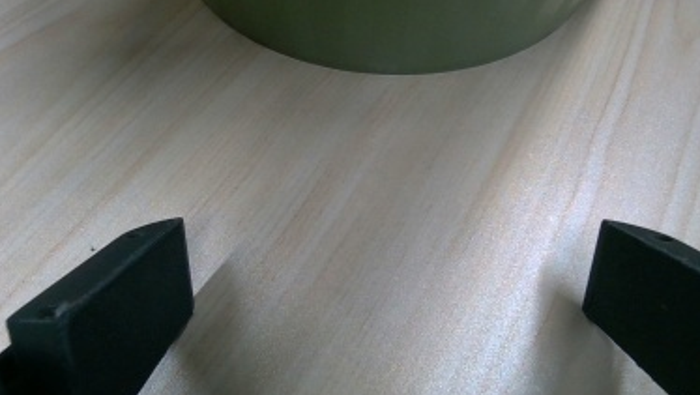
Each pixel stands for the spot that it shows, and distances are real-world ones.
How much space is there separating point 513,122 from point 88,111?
129mm

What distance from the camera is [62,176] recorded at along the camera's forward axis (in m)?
0.11

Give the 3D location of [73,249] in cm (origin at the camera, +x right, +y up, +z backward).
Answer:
(-7.0, -1.3, -10.2)

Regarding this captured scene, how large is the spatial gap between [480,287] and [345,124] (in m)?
0.06

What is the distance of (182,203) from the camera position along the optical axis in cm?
10.9

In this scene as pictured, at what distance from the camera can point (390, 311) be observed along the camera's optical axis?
0.315 ft

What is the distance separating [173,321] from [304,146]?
0.194 ft

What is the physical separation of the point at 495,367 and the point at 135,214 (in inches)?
3.83

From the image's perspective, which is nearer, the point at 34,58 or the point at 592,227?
the point at 592,227

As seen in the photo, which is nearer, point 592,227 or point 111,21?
point 592,227

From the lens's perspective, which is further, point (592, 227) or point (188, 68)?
point (188, 68)

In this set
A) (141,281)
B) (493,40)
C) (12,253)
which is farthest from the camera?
(493,40)

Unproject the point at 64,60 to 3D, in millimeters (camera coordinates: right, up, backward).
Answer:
(-94, 45, -133)

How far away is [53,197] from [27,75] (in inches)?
1.96

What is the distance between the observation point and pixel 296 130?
0.395 ft

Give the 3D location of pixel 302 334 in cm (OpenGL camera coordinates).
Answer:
(-1.1, -3.2, -9.3)

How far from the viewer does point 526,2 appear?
0.11 meters

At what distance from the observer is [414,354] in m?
0.09

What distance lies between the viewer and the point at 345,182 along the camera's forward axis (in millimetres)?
112

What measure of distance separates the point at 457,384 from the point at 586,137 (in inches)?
3.20

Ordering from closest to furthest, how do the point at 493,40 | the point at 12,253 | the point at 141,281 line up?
the point at 141,281 → the point at 12,253 → the point at 493,40

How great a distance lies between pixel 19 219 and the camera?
0.11m

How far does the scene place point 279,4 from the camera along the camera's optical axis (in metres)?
0.12
